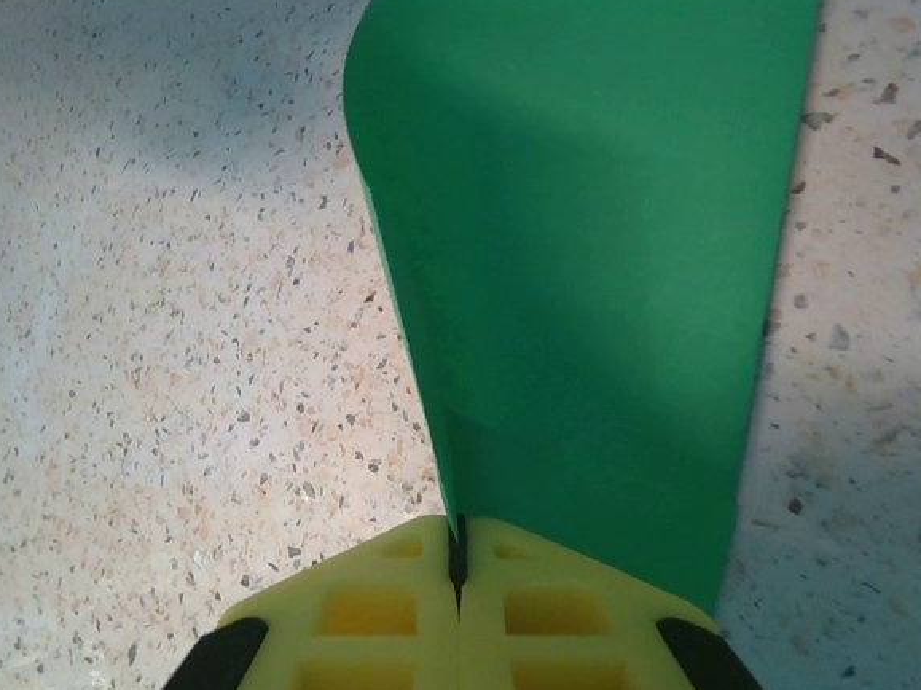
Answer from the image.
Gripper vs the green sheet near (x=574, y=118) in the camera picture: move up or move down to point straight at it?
Up.

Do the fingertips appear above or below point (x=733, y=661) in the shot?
Above.

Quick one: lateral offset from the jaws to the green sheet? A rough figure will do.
1 in to the right.

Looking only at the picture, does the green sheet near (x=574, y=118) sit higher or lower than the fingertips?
Higher.

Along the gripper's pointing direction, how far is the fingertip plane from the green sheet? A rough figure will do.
About 2 in.

